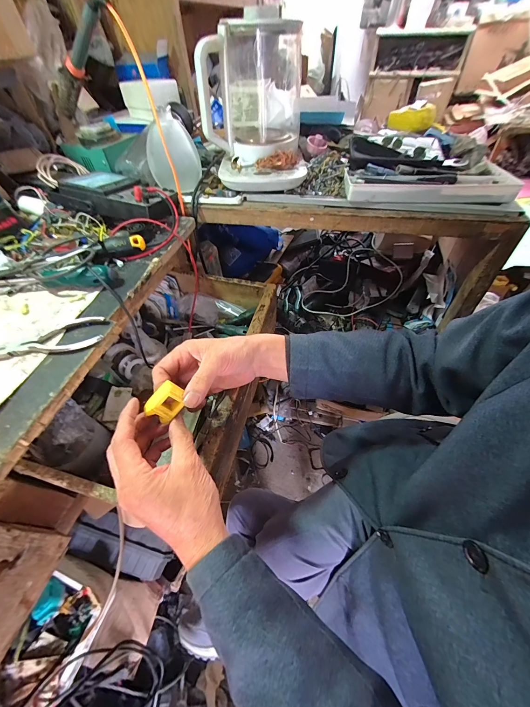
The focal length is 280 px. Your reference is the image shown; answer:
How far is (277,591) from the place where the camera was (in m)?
0.25

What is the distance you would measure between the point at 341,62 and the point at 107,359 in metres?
2.25

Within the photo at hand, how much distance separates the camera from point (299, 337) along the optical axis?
38.1cm

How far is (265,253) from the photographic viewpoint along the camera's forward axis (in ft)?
2.90

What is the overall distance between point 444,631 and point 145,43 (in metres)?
1.23

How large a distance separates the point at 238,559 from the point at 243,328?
34.8 cm

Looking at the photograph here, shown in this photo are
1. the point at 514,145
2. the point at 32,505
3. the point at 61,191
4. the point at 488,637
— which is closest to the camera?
the point at 488,637

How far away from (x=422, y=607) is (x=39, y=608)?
0.69 metres

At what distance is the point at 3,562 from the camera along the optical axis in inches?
11.83

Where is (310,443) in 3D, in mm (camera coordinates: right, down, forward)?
(170, 341, 1065)

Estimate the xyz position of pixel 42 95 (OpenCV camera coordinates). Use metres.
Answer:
(-0.448, -0.520, 0.548)

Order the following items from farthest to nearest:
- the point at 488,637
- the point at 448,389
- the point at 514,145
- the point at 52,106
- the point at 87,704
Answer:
the point at 514,145 > the point at 87,704 > the point at 52,106 > the point at 448,389 > the point at 488,637

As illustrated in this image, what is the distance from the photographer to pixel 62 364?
0.32m

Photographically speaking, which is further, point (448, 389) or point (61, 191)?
point (61, 191)

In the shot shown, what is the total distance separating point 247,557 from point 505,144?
2.62m

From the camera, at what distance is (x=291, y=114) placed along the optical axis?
1.865 ft

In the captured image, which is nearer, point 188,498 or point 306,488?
point 188,498

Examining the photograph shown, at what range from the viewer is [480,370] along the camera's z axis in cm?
28.6

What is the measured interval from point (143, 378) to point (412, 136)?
0.72 m

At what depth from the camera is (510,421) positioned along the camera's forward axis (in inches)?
8.50

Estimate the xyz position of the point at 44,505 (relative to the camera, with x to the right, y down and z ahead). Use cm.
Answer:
(-29.2, 20.1, 37.2)

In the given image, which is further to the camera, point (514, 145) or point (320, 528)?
point (514, 145)

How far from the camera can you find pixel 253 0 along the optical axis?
99.9 centimetres
